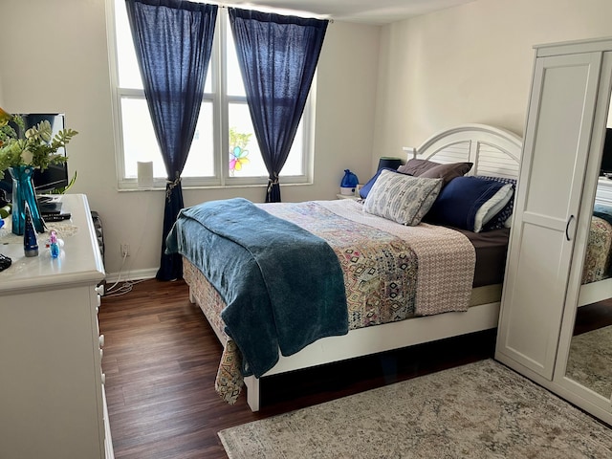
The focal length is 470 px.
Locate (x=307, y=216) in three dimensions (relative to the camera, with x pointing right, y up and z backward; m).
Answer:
(0.01, 0.09, -3.42)

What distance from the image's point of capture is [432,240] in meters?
2.82

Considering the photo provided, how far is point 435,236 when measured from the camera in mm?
2885

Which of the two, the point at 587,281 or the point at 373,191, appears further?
the point at 373,191

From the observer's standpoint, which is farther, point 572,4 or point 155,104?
point 155,104

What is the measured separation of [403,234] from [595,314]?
1092 millimetres

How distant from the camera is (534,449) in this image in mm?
2160

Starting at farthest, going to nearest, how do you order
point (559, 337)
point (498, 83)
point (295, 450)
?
point (498, 83) > point (559, 337) > point (295, 450)

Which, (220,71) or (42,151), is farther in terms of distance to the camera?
(220,71)

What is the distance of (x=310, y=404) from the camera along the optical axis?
8.16ft

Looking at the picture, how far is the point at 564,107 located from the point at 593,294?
38.6 inches

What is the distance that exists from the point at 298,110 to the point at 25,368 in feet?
12.1

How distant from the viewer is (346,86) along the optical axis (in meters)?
4.88

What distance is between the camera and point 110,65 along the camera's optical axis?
395cm

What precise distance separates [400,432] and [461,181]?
1850 millimetres

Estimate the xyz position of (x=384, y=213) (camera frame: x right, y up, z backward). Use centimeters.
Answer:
(57, 11, -342)

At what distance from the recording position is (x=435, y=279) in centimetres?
272

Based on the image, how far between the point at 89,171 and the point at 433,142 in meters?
3.00

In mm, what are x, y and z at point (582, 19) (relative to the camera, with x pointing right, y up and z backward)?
(1790, 1357, -3043)

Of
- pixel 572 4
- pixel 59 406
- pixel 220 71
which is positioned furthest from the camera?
pixel 220 71

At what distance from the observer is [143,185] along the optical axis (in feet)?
13.5

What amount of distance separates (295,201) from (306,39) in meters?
1.59

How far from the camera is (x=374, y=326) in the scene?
8.62ft
